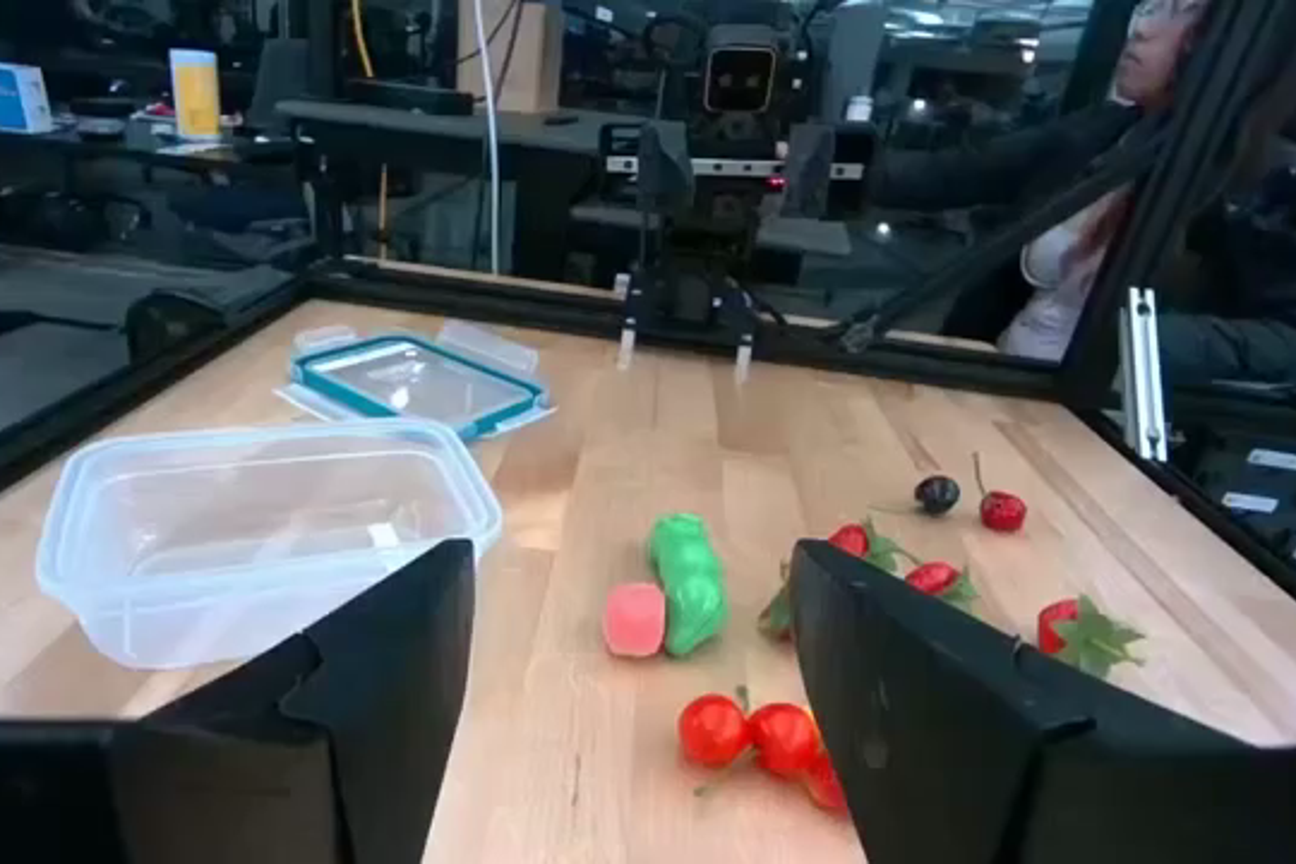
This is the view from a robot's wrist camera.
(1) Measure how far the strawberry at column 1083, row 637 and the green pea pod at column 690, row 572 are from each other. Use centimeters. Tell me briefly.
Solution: My estimate is 17.9 cm.
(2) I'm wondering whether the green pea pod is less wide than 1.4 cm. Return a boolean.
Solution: False
